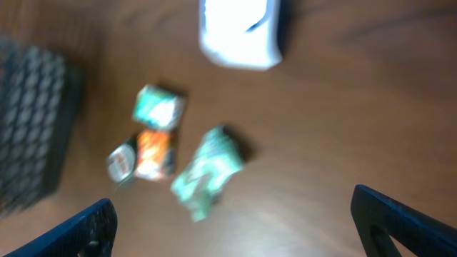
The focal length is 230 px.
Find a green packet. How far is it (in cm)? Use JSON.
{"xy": [197, 185], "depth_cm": 31.0}
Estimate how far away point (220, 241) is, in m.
0.33
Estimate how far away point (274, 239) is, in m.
0.29
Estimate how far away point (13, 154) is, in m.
0.43
